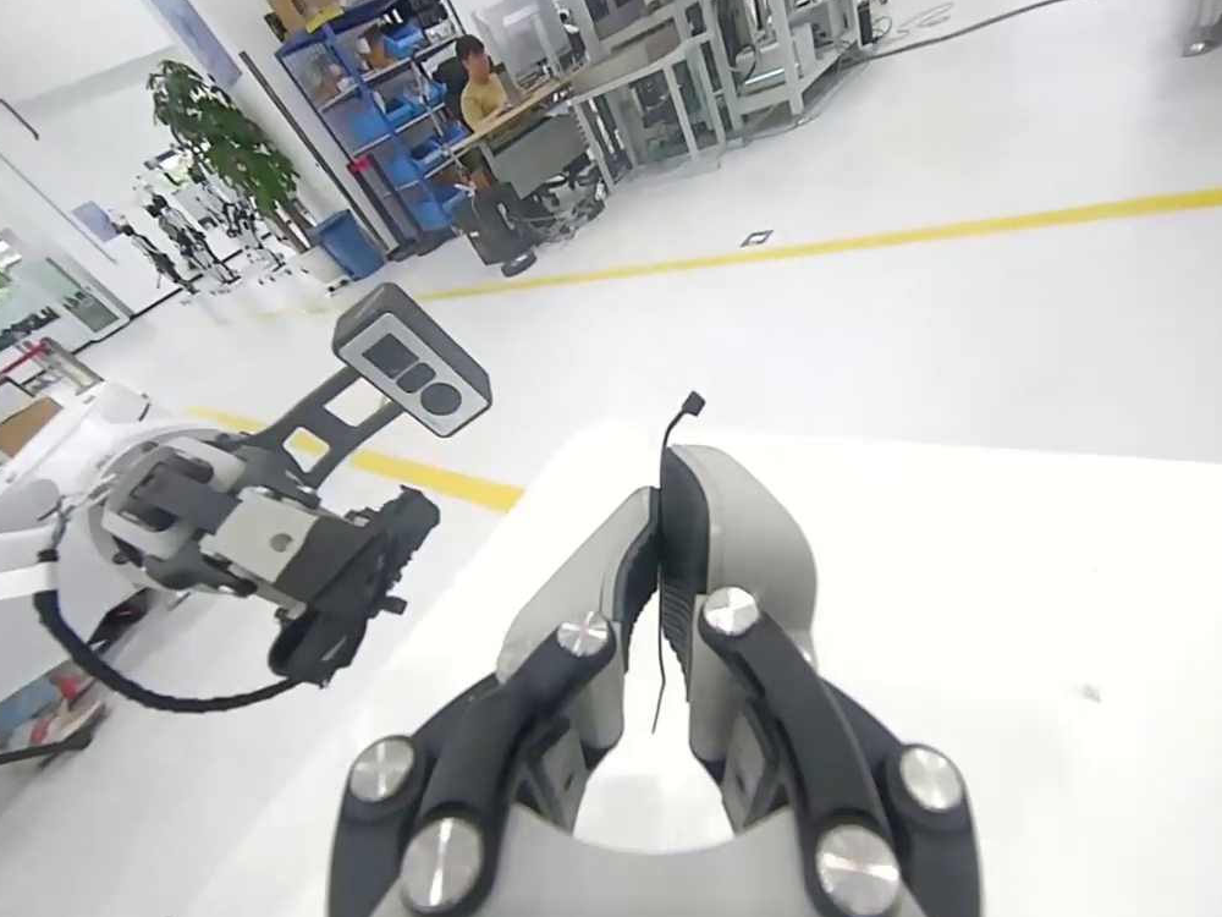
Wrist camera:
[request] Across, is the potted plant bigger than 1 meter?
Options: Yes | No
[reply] No
